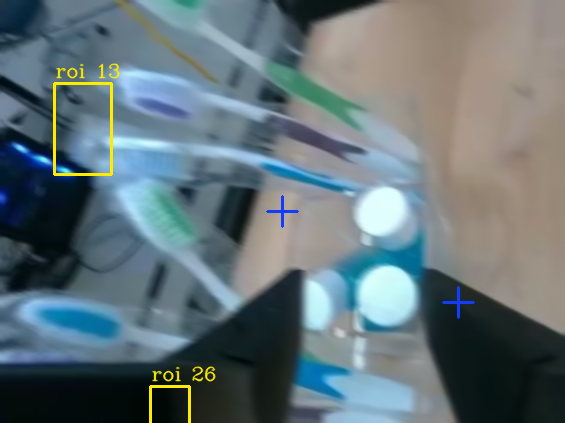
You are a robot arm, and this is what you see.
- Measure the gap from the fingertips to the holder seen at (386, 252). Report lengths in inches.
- Approximately 2.3 in.
